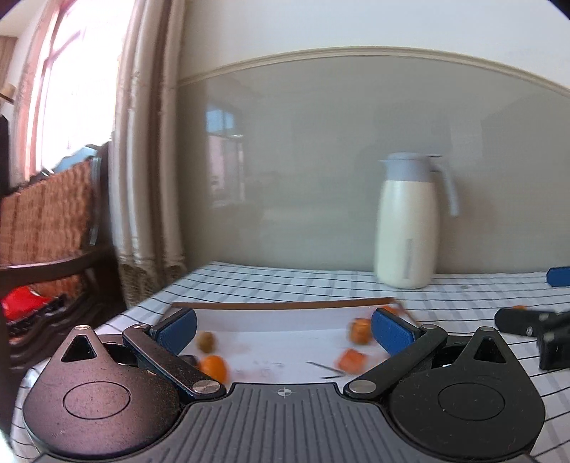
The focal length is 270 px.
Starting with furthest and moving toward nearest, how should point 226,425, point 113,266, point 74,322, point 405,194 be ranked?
point 113,266, point 74,322, point 405,194, point 226,425

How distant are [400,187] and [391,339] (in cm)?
43.8

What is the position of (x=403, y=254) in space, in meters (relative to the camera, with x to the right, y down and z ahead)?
(0.234, 0.016, 0.488)

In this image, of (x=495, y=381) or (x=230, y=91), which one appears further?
(x=230, y=91)

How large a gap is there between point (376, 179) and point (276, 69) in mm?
388

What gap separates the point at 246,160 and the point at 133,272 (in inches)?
17.25

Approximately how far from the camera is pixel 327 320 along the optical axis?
14.57 inches

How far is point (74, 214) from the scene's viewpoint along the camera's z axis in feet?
2.223

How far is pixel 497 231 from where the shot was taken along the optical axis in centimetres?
52.2

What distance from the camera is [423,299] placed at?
0.454 meters

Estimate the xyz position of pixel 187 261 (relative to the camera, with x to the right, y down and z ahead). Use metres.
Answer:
(-0.296, 0.046, 0.779)

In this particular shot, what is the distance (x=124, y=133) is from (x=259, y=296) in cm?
56.0

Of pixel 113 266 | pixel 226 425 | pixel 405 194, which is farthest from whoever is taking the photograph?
pixel 113 266

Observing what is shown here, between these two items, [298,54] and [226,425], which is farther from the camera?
[298,54]

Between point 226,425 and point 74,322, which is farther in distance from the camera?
point 74,322

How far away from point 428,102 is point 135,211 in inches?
31.03

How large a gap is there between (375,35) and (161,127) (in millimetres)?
626

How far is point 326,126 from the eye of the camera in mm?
595

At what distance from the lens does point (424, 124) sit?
52.6 centimetres

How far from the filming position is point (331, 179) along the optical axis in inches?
24.41

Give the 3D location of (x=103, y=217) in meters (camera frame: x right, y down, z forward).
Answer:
(-0.554, -0.090, 0.678)

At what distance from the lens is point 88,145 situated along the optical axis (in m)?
0.750

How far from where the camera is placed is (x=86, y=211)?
664mm
